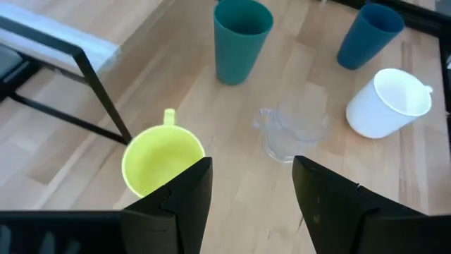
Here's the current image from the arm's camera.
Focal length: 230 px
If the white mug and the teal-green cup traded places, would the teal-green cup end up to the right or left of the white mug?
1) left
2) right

2

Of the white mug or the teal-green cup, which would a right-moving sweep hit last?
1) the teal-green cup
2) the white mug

2

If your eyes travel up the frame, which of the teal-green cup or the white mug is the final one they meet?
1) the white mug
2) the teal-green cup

2

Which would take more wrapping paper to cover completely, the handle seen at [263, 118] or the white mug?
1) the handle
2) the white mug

2

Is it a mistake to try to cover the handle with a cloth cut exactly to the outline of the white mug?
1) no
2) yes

1

